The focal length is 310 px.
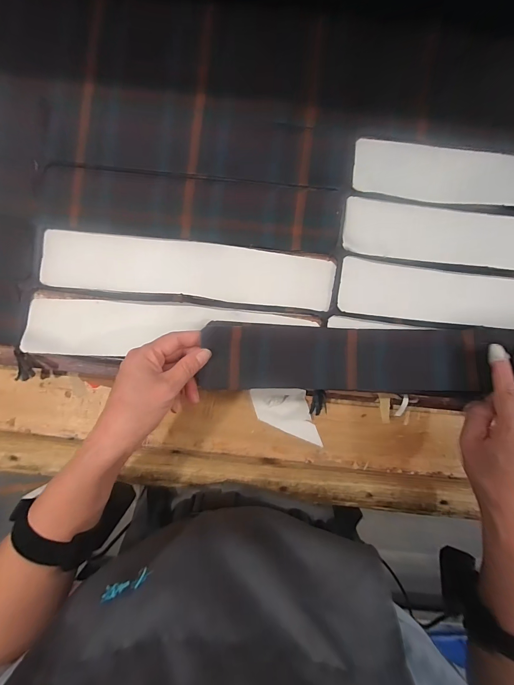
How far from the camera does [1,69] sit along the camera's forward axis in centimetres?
36.7

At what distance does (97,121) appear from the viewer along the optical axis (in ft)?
1.209

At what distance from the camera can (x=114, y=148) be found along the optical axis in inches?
14.65

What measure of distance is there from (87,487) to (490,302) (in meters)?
0.489

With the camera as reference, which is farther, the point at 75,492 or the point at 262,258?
the point at 262,258

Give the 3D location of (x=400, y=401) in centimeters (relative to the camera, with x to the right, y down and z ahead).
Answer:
(18.1, 7.5, 41.1)

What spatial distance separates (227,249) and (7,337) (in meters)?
0.294

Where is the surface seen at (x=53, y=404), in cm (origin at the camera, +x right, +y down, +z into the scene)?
(-27.7, 8.4, 41.3)

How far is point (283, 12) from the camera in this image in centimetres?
36.5

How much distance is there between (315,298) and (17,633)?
16.61 inches

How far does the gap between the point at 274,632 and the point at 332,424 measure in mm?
265

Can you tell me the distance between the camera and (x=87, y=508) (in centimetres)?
27.2

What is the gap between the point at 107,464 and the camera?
27.0 cm

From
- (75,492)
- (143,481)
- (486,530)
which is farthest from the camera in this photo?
(143,481)

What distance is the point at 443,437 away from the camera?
440 mm

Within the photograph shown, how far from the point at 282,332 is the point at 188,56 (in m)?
0.353

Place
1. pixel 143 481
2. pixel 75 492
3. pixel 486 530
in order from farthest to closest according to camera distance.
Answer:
pixel 143 481 > pixel 486 530 > pixel 75 492

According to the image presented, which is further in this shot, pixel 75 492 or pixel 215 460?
pixel 215 460

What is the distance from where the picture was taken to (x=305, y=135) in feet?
1.254

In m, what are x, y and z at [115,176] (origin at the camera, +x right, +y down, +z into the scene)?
(-0.175, -0.205, 0.374)

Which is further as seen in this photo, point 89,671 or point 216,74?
point 216,74

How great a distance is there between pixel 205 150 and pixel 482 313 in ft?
1.310

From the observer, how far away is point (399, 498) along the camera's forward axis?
0.414 m
